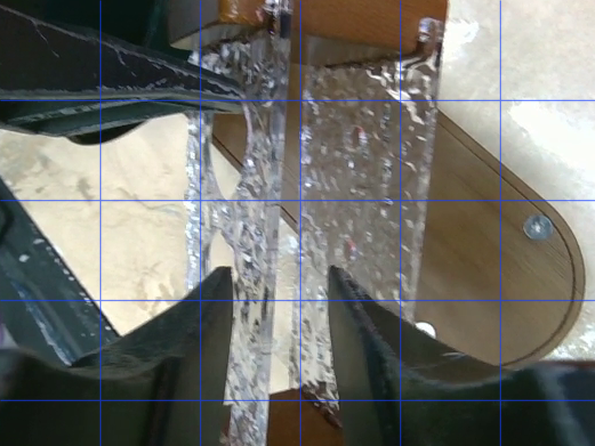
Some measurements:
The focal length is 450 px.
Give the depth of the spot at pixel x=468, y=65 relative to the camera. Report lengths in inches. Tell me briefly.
Roughly 9.4 inches from the viewpoint.
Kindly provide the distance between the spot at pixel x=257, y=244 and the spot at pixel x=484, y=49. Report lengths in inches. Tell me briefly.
Around 7.1 inches, point to point.
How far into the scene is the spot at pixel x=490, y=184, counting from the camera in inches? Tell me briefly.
Approximately 8.5 inches.
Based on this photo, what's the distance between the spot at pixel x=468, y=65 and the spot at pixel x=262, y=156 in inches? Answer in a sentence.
That's roughly 6.6 inches.
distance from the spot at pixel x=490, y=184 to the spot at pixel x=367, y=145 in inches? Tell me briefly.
Just about 3.4 inches.
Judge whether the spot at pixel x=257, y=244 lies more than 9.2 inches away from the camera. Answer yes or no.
no
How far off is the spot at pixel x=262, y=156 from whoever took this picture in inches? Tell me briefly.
Maybe 4.8 inches.
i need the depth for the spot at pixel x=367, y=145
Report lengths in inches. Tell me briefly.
Roughly 6.4 inches from the viewpoint.
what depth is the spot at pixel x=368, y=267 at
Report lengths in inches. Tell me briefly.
About 6.6 inches.
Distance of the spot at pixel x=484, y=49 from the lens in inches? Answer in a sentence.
It's 9.3 inches away.
